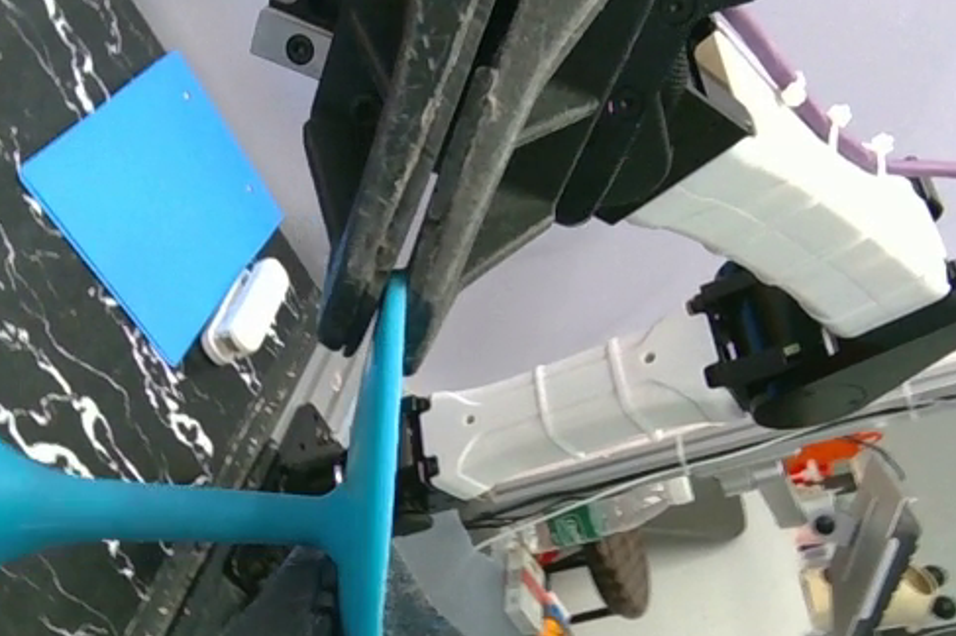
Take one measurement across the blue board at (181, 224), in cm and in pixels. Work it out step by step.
Actual size ≈ 15.4 cm
Edge pixels: (96, 113), (229, 286)
Apparent size = √((229 − 96)² + (286 − 113)²) = 218 px
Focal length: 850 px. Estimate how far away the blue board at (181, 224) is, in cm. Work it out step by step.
Distance from the camera = focal length × actual size ÷ apparent size = 850 × 15.4 ÷ 218 = 60.0 cm
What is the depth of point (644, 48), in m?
0.157
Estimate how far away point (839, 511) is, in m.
0.966
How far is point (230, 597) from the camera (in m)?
0.585
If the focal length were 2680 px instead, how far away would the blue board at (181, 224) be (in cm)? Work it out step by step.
Distance from the camera = focal length × actual size ÷ apparent size = 2680 × 15.4 ÷ 218 = 189.3 cm
